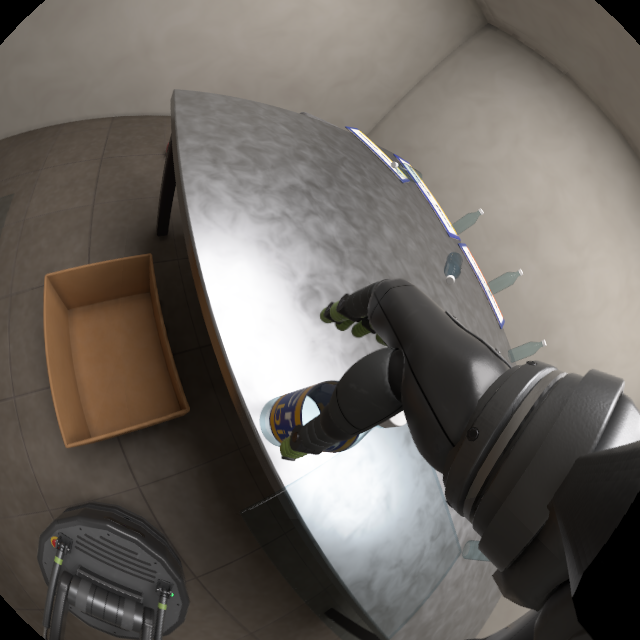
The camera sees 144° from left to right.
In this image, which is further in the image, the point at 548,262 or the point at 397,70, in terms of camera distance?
the point at 397,70

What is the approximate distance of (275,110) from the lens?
723mm

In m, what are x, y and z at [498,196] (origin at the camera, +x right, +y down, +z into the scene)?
(1.585, -1.097, 1.680)

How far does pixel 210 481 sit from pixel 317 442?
962mm

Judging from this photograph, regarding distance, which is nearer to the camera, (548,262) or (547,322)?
(548,262)

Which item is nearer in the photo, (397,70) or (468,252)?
(468,252)

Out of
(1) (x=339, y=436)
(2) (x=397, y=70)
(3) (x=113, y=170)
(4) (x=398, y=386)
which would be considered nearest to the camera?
(4) (x=398, y=386)

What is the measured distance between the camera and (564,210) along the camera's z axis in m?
1.25

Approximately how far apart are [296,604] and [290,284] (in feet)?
4.67

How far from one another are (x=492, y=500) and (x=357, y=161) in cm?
106.8

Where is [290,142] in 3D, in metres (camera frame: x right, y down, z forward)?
(-0.092, -0.556, 0.658)

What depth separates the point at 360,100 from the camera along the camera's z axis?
1.95 meters

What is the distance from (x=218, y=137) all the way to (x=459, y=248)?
1171 mm

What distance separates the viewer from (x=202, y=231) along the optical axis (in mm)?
380

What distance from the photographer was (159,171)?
1157mm

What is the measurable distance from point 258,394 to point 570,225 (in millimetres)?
2472

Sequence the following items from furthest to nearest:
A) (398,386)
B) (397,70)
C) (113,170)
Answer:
(397,70) > (113,170) > (398,386)

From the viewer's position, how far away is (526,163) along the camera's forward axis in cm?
137.2

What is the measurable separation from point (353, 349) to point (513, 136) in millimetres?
2521

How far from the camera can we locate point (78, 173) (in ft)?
2.70

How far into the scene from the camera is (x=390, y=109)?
7.080ft

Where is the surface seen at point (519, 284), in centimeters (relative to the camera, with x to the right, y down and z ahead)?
(175.0, -31.1, 173.6)

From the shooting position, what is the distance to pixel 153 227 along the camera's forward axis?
1037mm
